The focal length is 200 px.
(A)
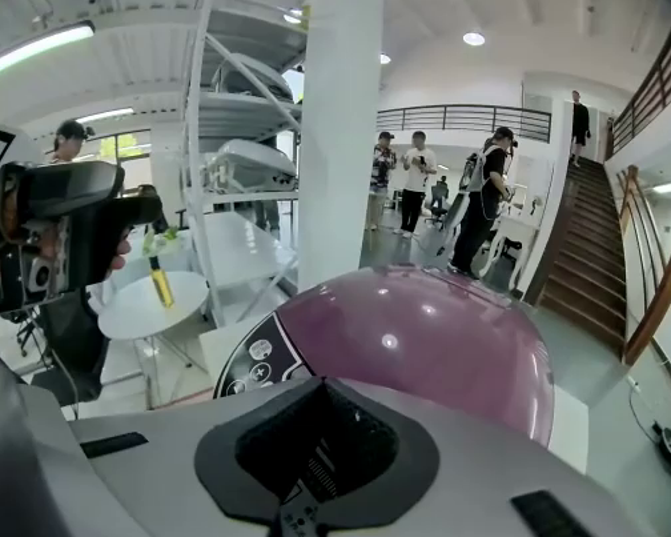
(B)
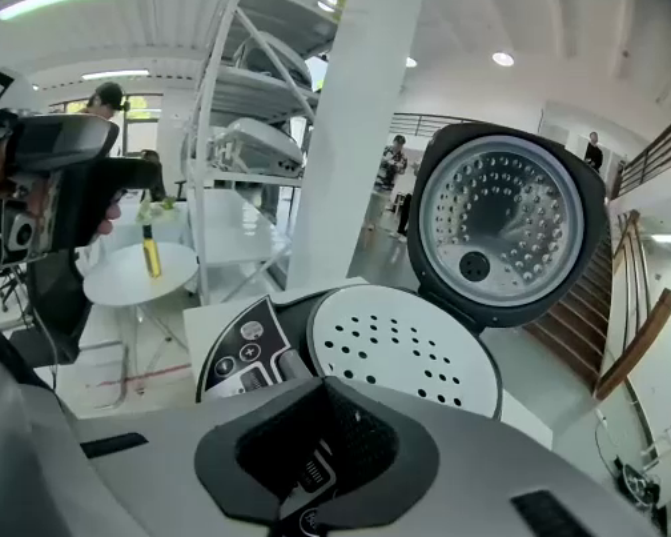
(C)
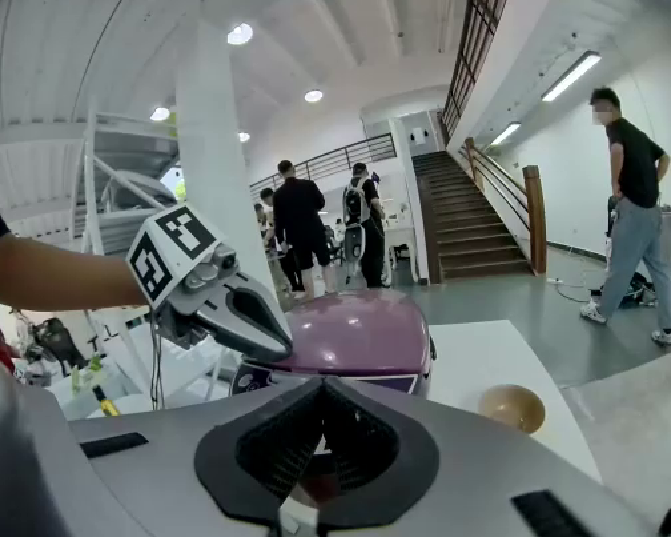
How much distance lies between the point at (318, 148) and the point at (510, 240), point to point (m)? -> Close to 6.422 metres.
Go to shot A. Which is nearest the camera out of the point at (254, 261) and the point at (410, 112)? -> The point at (254, 261).
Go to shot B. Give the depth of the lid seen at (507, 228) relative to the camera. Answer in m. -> 0.228 metres.
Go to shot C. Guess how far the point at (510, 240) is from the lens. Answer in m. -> Maybe 2.391 metres.
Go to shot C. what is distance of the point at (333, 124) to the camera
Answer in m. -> Roughly 6.216 metres.
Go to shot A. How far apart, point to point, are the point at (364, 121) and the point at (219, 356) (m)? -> I'd say 0.959 metres.
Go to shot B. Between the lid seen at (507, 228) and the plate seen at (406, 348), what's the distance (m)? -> Somewhere around 0.218 metres.
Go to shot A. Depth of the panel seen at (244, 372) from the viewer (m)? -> Looks like 0.125 metres.
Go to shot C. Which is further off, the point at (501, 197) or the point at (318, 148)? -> That would be the point at (318, 148).
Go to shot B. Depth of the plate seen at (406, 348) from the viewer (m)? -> 0.259 metres from the camera.
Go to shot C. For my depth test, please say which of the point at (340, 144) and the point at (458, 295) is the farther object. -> Probably the point at (340, 144).
